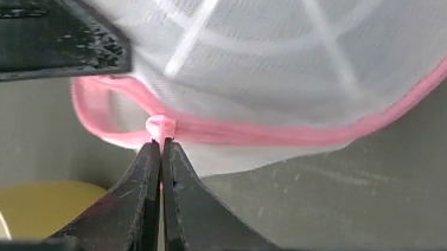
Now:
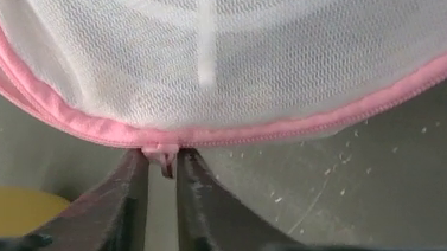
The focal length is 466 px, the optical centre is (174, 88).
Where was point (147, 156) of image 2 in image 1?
on the gripper
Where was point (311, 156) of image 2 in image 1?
hidden
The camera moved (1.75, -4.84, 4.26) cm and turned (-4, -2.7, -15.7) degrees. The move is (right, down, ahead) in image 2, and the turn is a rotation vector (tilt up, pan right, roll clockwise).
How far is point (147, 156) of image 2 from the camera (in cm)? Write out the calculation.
Match in image 1: it moves with the camera, so can't triangulate
Depth by eye ≈ 13.1 cm
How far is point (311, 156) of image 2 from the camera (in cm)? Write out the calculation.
Match in image 1: hidden, so can't triangulate
Depth by eye ≈ 22.6 cm
